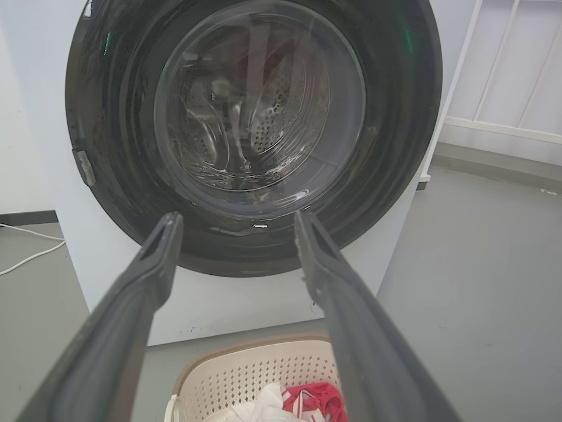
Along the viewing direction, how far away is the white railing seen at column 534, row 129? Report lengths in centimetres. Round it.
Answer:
156 centimetres.
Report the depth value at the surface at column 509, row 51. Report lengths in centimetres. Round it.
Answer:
150 centimetres.
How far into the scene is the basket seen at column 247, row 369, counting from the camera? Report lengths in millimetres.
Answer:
510 millimetres.
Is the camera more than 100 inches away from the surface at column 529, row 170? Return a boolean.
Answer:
False
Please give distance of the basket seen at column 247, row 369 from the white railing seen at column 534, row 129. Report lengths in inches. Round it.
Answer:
73 inches.
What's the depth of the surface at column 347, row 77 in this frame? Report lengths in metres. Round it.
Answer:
0.42 metres.
